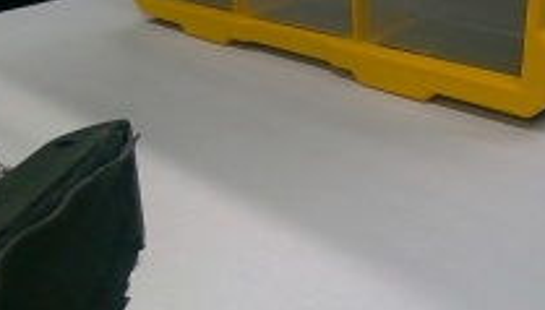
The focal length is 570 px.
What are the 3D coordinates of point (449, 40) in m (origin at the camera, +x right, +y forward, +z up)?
(0.106, 0.325, 0.069)

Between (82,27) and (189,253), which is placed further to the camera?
(82,27)

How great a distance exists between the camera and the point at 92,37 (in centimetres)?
51.7

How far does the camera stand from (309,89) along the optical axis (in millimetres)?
376

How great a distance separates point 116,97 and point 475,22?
23.8cm

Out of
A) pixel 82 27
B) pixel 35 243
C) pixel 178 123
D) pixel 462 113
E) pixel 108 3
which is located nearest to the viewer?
pixel 35 243

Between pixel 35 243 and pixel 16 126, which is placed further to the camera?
pixel 16 126

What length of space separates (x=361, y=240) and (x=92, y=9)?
465mm

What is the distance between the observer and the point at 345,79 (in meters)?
0.384

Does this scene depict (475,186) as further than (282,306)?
Yes

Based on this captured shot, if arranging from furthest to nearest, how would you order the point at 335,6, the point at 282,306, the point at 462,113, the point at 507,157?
the point at 335,6 > the point at 462,113 > the point at 507,157 > the point at 282,306

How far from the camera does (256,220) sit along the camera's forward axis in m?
0.258

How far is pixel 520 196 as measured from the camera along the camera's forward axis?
0.822 feet

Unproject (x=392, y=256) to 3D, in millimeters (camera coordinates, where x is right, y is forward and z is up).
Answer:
(49, 227, -41)

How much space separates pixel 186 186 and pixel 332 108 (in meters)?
0.108

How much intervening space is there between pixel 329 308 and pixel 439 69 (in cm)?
17.8

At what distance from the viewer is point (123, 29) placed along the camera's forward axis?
0.532 metres

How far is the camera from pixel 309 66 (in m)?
0.411

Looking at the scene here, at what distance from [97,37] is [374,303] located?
39.5 centimetres

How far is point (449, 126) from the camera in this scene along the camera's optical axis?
0.315 meters

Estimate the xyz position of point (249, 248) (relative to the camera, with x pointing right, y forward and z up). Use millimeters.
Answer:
(-9, 242, -38)

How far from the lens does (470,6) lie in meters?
0.305

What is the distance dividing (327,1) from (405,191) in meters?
0.171
